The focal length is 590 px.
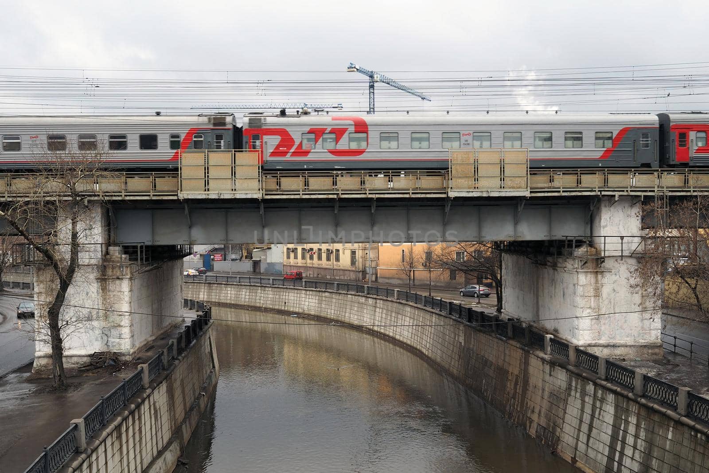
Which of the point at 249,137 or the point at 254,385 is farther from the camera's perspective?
the point at 254,385

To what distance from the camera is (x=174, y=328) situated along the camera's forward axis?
3419 centimetres

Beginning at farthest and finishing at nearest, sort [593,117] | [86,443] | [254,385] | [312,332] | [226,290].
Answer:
[226,290] > [312,332] > [254,385] > [593,117] > [86,443]

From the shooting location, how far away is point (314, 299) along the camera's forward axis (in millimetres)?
59594

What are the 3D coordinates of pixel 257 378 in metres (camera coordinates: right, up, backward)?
(-5.99, -8.80, -36.75)

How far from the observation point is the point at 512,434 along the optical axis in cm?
2611

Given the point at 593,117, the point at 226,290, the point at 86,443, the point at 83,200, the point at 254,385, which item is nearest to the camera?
the point at 86,443

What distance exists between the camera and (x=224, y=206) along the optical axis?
1011 inches

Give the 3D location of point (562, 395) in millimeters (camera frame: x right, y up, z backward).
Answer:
(8015, -6112, -22891)

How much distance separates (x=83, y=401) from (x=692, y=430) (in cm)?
1791

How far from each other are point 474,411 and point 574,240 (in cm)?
1010

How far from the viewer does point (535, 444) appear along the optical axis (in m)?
24.3

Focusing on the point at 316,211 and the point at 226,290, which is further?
the point at 226,290

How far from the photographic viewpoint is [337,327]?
179 ft

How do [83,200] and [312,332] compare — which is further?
[312,332]

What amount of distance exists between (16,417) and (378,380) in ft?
72.3

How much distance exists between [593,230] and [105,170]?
22.3 meters

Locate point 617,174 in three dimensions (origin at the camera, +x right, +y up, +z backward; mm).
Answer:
(11508, 2715, -26000)

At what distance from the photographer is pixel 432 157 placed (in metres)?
28.6

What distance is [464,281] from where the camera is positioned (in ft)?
202

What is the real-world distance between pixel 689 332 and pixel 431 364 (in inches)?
606

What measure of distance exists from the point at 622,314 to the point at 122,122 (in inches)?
945

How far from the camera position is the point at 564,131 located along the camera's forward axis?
28797 millimetres
